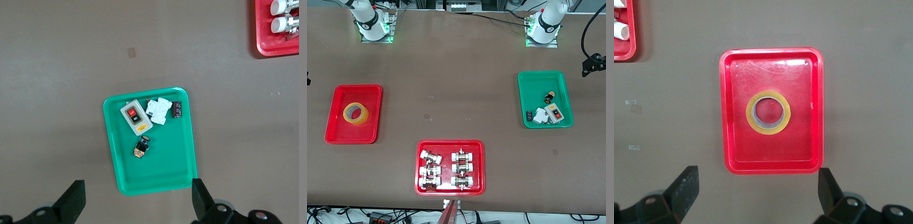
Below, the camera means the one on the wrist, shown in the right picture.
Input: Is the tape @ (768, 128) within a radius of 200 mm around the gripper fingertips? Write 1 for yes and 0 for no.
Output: 0
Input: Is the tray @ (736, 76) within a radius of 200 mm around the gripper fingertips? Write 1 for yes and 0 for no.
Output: 0
